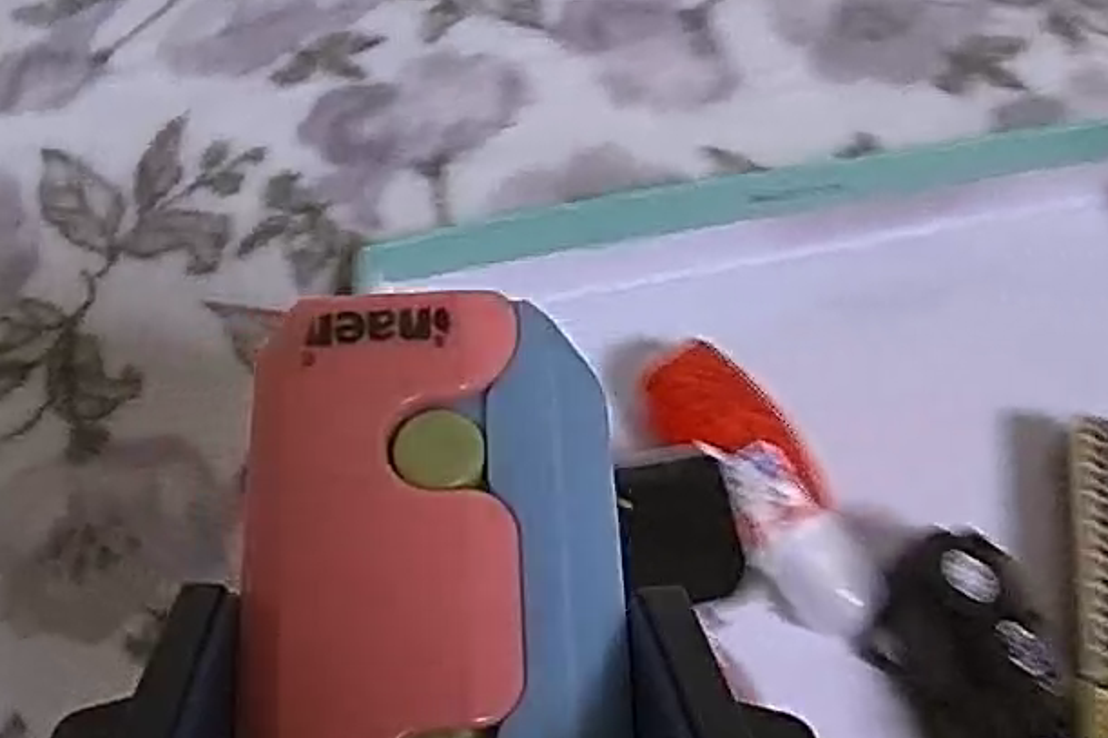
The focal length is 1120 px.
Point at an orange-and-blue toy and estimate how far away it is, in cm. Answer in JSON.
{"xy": [434, 617], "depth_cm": 10.7}
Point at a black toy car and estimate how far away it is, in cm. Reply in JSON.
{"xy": [967, 650], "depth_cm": 19.7}
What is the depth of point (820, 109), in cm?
32.0
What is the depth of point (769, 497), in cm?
23.3
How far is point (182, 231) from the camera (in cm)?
33.6
